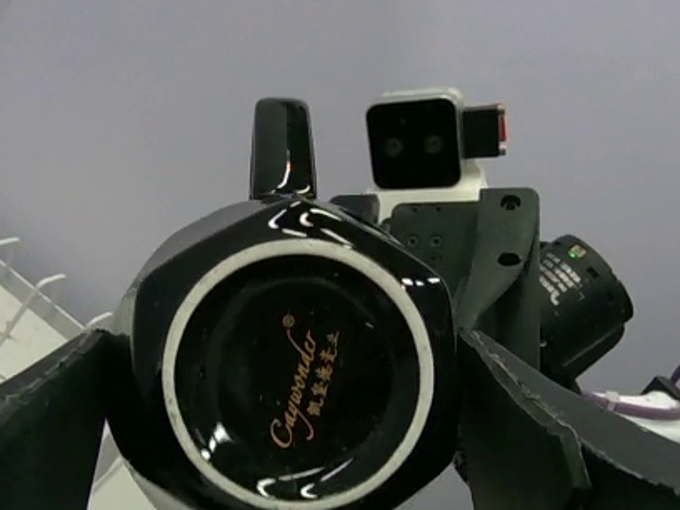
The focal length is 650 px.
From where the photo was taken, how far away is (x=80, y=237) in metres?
0.858

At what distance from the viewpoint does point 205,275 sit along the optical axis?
12.0cm

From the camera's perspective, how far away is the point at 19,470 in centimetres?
9.8

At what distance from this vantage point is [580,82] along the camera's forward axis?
707mm

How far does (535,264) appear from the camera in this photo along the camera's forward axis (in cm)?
25.0

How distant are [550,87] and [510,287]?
21.17 inches

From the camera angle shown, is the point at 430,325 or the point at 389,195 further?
the point at 389,195

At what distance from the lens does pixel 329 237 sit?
0.404 feet

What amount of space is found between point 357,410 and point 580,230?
658 mm

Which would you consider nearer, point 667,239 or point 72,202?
point 667,239

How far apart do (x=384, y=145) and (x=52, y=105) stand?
68.7 centimetres

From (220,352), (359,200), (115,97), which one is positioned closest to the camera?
(220,352)

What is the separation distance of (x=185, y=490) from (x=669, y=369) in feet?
2.392

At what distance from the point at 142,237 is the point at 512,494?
0.782 meters

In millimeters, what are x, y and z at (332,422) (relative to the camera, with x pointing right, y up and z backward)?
(-2, -32, -124)

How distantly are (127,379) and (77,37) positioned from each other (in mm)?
813

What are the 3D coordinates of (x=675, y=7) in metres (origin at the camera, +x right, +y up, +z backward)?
(0.343, 0.253, -0.678)

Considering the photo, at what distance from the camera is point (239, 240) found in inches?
4.82

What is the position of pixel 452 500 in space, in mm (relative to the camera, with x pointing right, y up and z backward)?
(141, -309, -810)

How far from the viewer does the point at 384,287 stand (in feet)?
0.404

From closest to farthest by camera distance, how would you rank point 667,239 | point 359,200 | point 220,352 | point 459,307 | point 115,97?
1. point 220,352
2. point 459,307
3. point 359,200
4. point 667,239
5. point 115,97

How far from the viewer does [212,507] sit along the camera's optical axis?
0.121m

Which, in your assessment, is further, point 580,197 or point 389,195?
point 580,197
